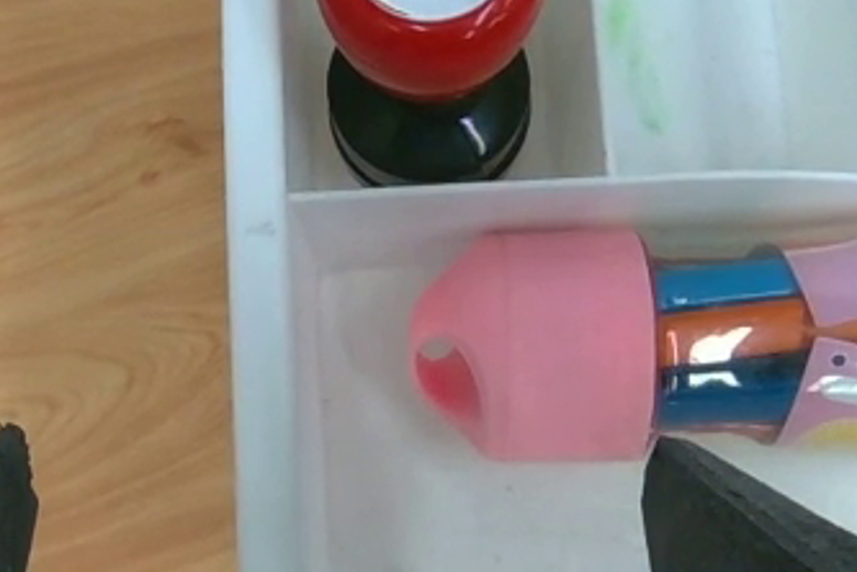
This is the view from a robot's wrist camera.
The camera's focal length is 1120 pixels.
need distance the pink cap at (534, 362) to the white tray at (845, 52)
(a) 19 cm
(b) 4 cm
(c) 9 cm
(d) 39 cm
c
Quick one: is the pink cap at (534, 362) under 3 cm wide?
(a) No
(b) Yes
a
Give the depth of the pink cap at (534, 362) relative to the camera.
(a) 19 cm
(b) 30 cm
a
